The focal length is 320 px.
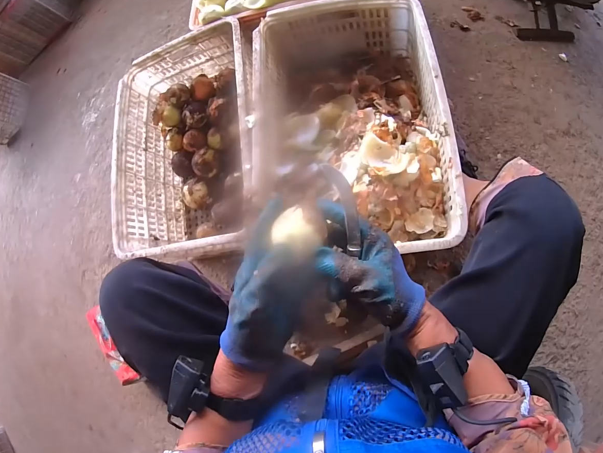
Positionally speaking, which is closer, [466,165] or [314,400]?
[314,400]

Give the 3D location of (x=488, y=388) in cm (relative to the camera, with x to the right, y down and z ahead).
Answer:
(20.1, 16.6, 26.0)

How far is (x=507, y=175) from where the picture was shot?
0.401 meters

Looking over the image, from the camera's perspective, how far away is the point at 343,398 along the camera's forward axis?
1.025 ft

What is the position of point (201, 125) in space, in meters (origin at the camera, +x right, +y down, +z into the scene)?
(-0.266, -0.276, 0.795)

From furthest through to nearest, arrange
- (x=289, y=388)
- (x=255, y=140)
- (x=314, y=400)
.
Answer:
(x=255, y=140), (x=289, y=388), (x=314, y=400)

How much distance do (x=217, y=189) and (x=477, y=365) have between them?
0.753 meters

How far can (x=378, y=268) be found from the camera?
0.296m

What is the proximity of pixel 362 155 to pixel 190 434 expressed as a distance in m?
0.491

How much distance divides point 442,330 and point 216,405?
0.253 m

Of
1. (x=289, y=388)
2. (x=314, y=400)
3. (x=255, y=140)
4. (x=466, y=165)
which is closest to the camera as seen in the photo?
(x=314, y=400)

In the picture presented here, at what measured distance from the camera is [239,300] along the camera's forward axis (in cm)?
29.4

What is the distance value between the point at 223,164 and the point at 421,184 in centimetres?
53.6

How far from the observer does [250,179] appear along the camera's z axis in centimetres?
53.6

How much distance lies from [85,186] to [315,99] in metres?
0.909

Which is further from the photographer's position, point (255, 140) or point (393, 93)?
point (393, 93)

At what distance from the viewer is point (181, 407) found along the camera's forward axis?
0.293 meters

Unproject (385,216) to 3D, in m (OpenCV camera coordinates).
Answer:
(0.137, -0.017, 0.504)

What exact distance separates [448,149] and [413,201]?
111 millimetres

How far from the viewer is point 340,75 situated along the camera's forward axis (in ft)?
2.232

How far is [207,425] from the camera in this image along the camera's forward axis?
0.967ft

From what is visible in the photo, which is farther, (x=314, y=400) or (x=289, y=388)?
(x=289, y=388)

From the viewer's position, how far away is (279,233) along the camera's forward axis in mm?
313
